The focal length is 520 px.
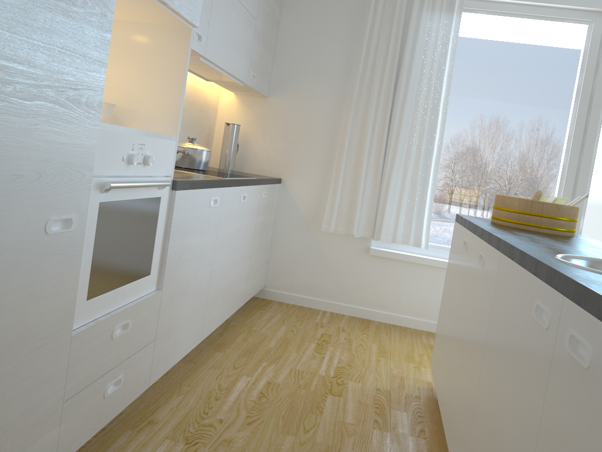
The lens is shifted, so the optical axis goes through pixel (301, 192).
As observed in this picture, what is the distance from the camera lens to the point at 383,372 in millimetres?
2924

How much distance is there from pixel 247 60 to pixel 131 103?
56.1 inches

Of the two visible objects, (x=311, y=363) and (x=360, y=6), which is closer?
(x=311, y=363)

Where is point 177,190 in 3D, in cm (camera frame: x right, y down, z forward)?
(-49, -1, 208)

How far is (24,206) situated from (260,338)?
2.17 meters

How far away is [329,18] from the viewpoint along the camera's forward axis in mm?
3931

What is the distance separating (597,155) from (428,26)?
152cm

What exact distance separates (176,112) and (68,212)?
0.76 meters

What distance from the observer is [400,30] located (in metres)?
3.78

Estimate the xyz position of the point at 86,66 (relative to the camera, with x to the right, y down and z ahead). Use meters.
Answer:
(-0.56, -0.33, 1.36)

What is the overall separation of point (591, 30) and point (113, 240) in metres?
3.59

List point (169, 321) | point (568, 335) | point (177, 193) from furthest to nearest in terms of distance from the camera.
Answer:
point (169, 321), point (177, 193), point (568, 335)

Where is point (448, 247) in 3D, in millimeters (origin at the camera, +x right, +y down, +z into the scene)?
(1107, 408, 3912)

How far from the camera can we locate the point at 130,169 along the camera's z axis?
172cm

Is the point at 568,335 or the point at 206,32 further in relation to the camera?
the point at 206,32

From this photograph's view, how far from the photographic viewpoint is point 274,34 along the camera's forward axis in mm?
3922

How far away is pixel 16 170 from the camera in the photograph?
1.17m

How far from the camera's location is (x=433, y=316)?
3.87 metres

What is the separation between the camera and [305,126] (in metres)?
3.99

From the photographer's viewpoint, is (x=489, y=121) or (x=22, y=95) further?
(x=489, y=121)

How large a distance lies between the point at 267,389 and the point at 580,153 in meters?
2.82

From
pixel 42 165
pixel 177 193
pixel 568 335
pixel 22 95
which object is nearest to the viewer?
pixel 568 335

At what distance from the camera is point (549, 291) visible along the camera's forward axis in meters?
1.14
